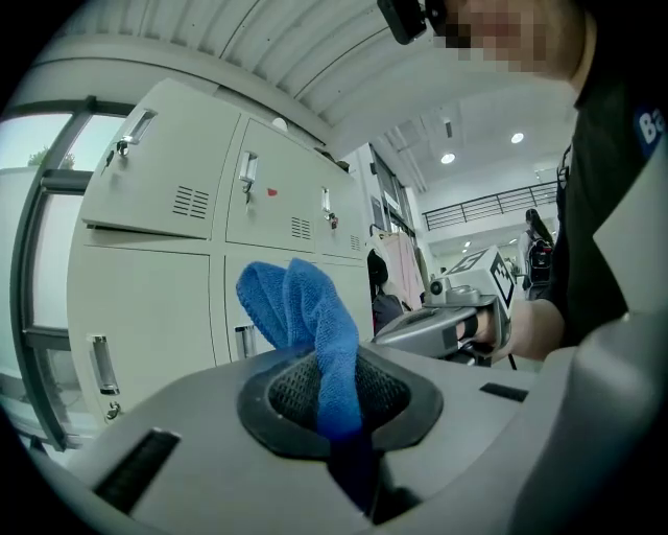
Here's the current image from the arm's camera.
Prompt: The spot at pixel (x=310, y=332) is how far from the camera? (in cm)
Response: 9.3 centimeters.

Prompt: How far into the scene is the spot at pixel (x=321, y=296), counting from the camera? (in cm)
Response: Close to 9.6 centimeters.

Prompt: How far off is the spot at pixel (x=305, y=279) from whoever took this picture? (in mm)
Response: Somewhere near 97 millimeters.

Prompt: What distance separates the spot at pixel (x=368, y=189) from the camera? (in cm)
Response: 201.6 centimeters.

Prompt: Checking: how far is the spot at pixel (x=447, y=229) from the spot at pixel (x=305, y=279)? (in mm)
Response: It comes to 6377 millimeters.

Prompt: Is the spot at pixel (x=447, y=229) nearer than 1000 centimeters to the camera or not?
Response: Yes.

